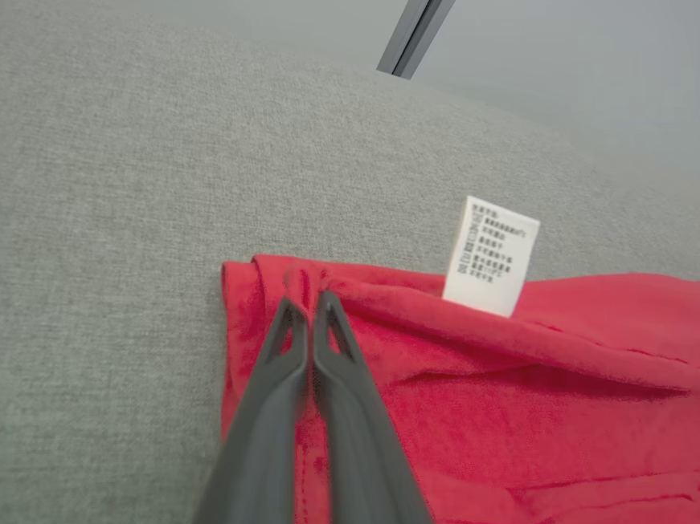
### Could a parallel gripper set to 4 centimeters close around the label at (490, 257)? (Y/N)
Y.

### How far is the label at (490, 257) from me, looking through this camera in centimeters?
12.0

### how far the red cloth at (570, 416) from the label at (490, 257)
I need it in centimeters.
8.9

